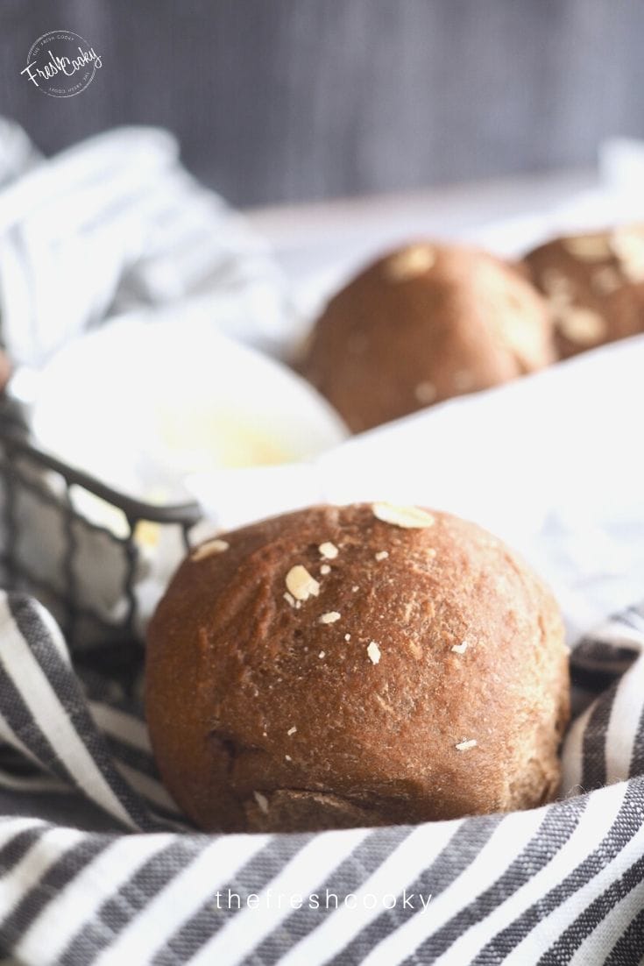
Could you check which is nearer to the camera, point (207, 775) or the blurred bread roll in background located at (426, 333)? point (207, 775)
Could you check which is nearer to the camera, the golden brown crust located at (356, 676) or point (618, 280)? golden brown crust located at (356, 676)
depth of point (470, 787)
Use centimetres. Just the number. 28.6
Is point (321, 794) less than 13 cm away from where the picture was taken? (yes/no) No
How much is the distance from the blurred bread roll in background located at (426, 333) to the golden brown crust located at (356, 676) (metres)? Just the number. 0.142
